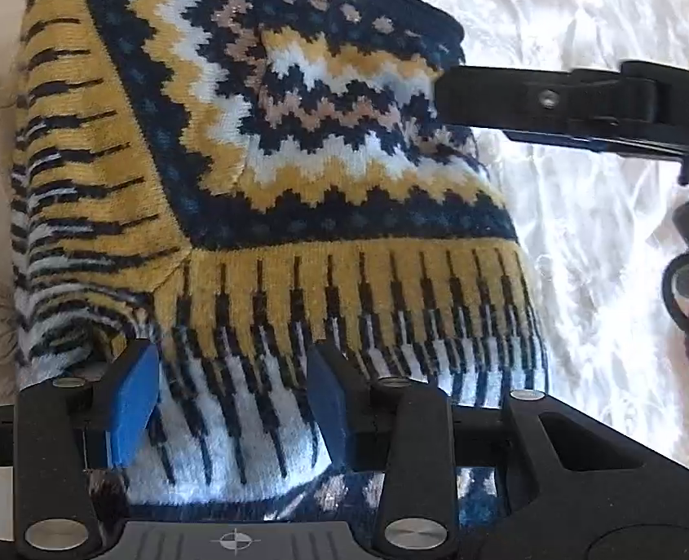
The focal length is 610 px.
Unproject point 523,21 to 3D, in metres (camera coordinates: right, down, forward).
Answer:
(0.147, -0.195, 0.432)

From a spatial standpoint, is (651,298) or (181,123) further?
(651,298)

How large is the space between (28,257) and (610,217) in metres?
0.362

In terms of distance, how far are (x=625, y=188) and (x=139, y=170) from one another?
1.208 feet

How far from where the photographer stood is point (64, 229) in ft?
0.542

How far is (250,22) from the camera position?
22.5cm

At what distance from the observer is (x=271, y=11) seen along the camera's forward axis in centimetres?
23.4

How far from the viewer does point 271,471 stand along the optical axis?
0.550 feet

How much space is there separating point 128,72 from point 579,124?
0.147 metres

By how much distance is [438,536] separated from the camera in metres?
0.068

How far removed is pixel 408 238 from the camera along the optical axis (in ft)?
0.717

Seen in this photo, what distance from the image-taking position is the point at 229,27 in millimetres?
219

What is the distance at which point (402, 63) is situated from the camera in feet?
0.857

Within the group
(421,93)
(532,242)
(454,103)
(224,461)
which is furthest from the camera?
(532,242)

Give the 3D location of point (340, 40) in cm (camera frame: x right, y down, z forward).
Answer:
(0.1, -10.3, 24.9)

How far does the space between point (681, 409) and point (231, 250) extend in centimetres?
33.3

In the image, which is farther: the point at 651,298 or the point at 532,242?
the point at 651,298
